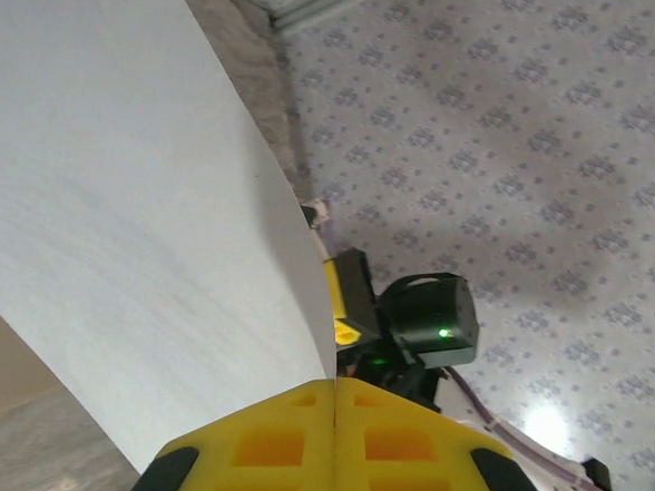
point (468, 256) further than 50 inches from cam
no

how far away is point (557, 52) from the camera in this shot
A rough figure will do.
It's roughly 27 inches from the lens.

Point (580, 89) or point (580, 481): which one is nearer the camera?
Point (580, 481) is closest.

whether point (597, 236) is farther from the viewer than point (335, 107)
no

